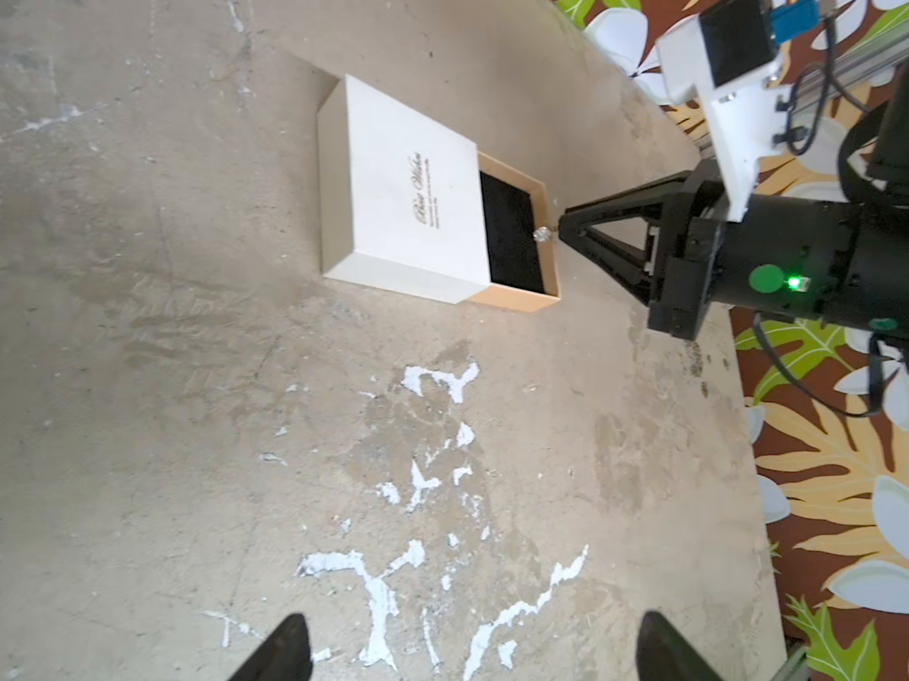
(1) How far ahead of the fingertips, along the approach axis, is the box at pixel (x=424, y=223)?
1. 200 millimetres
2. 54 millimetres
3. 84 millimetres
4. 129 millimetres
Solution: 1.
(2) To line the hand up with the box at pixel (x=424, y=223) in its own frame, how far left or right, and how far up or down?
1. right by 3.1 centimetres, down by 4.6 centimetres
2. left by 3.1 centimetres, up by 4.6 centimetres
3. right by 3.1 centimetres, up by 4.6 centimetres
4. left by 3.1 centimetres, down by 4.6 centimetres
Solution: 2.
